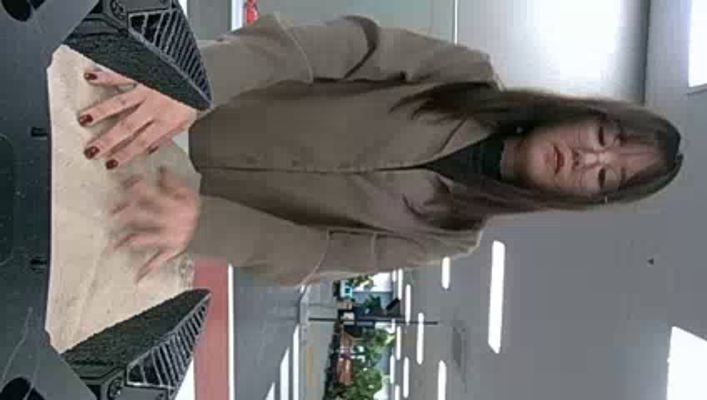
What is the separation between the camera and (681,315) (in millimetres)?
1792

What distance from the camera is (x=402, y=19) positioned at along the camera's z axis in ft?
6.711

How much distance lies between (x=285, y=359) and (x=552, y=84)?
497.5 centimetres

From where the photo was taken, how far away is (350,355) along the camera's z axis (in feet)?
39.450

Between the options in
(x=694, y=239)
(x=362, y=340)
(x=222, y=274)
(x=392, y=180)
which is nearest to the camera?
(x=392, y=180)

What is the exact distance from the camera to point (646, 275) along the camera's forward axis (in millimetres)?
2008

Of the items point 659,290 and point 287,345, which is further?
point 287,345

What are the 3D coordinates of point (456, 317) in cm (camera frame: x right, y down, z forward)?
(167.9, 195.5, 590.9)

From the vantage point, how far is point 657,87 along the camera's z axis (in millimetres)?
1945

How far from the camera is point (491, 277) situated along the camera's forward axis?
4.374 metres

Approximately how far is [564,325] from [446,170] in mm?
2833

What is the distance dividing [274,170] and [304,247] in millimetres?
142

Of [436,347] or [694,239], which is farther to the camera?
[436,347]

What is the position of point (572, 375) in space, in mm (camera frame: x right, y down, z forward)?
(1634, 1325, 2667)

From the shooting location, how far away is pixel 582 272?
2.578m

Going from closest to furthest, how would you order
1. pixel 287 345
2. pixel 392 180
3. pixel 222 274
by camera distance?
pixel 392 180 < pixel 222 274 < pixel 287 345

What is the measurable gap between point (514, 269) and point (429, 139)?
3572 millimetres

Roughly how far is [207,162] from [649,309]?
2422 millimetres

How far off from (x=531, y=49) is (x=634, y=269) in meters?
1.414

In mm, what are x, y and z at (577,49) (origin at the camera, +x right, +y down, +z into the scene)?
(1267, -846, 2023)

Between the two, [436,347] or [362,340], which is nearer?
[436,347]

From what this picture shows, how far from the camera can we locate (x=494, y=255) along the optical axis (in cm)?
422.4

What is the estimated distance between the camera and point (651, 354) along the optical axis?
6.452 ft
